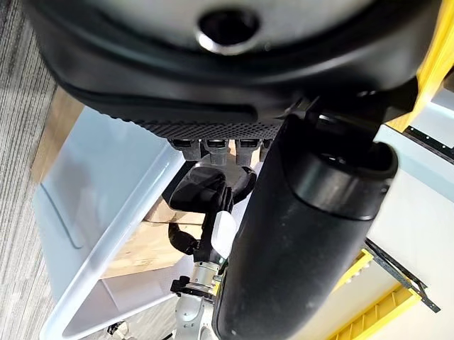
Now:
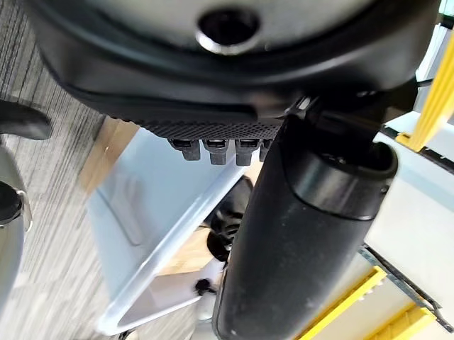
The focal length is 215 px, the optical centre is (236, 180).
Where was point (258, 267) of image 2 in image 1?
on the gripper
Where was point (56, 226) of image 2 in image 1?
[16, 223]
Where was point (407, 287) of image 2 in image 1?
[393, 269]
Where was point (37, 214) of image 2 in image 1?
out of view
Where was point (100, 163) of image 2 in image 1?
[48, 153]
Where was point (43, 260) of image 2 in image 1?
[9, 259]
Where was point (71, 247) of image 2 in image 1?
[38, 245]
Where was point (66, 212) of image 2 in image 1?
[25, 209]
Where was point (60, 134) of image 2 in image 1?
[1, 123]
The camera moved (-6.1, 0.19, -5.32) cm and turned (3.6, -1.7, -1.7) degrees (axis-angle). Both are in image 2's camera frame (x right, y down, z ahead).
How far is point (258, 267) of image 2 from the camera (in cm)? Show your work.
In image 1: it moves with the camera, so can't triangulate
Depth ~ 6.8 cm
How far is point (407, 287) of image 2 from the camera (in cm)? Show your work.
In image 1: (393, 269)
Lens distortion: small
Corrected for the turn = (393, 269) rotated by (-3.6, 1.7, 1.7) degrees = (405, 293)
Shift in y = 293 - 287 = 6 px, too small to triangulate
Depth ~ 145.8 cm
